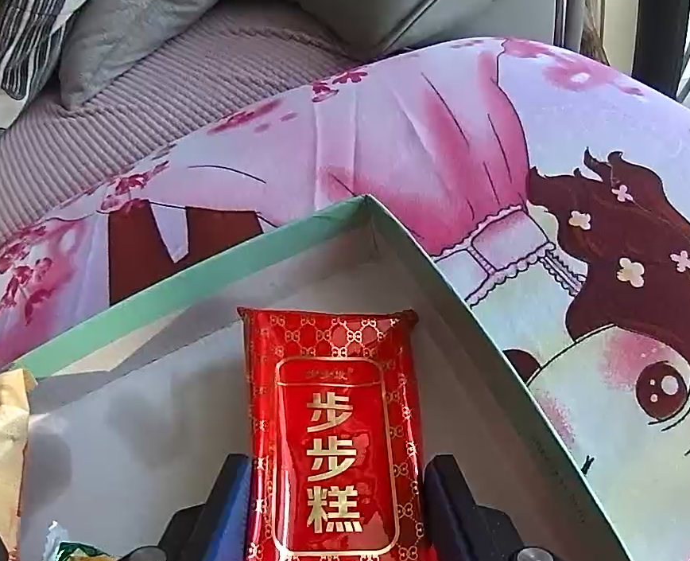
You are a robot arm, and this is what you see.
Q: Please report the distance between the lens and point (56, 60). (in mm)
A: 380 millimetres
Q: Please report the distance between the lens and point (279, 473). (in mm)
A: 117 millimetres
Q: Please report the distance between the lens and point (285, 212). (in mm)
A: 223 millimetres
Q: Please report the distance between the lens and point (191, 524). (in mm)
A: 86 millimetres
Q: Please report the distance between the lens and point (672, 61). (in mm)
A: 649 millimetres
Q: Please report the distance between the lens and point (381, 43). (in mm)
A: 333 millimetres
